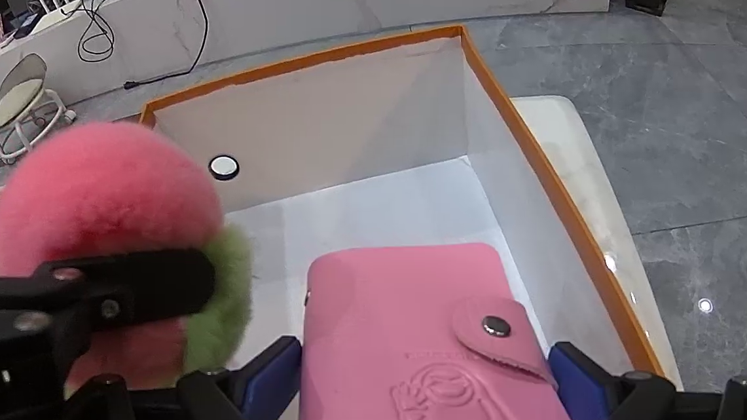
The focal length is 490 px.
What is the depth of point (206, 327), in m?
0.124
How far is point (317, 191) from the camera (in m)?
0.362
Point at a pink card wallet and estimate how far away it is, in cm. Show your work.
Location: (427, 374)
Edges: (302, 373), (541, 350)
Apparent size = √((541 − 302)² + (373 − 350)²) = 240 px
Real size ≈ 6.6 cm
Distance from the camera = focal length × real size / apparent size = 490 × 6.6 / 240 = 13.5 cm
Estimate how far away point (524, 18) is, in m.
1.337
